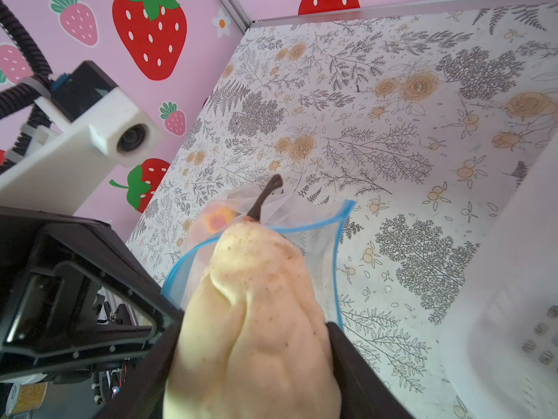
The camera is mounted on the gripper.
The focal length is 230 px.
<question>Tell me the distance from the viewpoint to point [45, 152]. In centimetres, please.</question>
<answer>Estimated at 10.8 centimetres.</answer>
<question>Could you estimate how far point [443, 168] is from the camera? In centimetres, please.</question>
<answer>Close to 28.8 centimetres.</answer>
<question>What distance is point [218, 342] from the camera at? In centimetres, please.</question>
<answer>About 6.8 centimetres from the camera.</answer>
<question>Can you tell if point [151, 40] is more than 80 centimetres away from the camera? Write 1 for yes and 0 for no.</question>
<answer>0</answer>
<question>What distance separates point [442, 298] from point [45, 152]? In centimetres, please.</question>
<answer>Just about 33.5 centimetres.</answer>
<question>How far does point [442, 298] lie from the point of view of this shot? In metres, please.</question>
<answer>About 0.254 metres.</answer>
